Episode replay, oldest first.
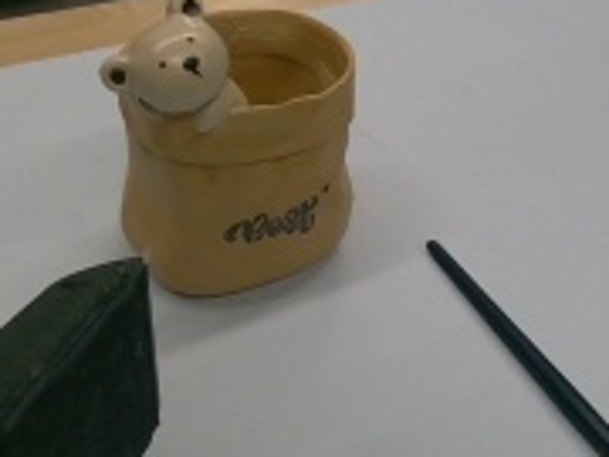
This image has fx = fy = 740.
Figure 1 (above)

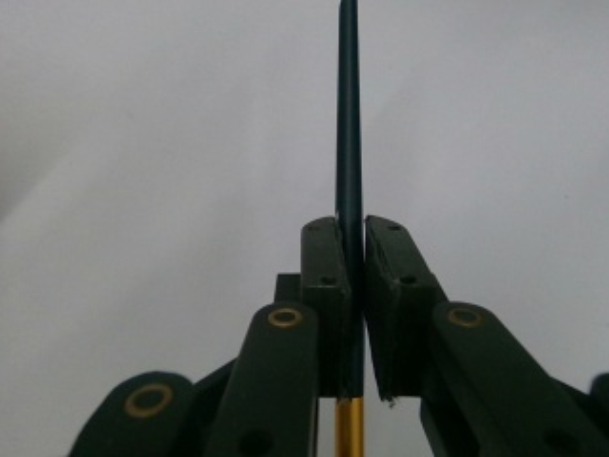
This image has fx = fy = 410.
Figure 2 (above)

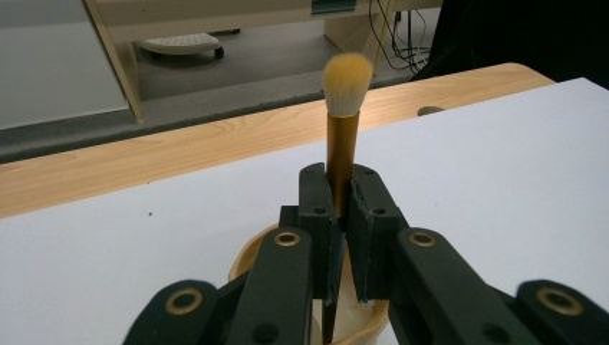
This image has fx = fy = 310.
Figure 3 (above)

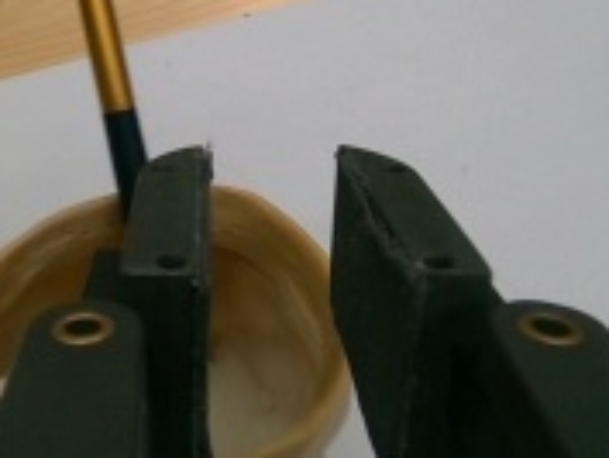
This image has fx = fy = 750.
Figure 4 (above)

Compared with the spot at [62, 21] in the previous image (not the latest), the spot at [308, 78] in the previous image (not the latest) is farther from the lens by 599 mm.
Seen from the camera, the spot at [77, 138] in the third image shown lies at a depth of 1207 mm.
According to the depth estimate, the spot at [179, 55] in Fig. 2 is 189 mm from the camera.
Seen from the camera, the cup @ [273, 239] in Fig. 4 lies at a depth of 164 mm.
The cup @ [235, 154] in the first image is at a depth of 229 mm.
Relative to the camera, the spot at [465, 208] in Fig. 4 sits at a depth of 277 mm.
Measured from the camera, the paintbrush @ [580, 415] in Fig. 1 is 227 mm away.
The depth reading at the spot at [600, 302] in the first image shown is 270 mm.
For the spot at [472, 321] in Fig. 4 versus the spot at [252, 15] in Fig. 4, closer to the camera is the spot at [472, 321] in Fig. 4.
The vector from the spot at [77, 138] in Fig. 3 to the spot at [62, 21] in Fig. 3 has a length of 429 mm.
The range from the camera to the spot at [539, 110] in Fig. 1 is 369 mm.
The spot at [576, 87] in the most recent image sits 327 mm from the camera.
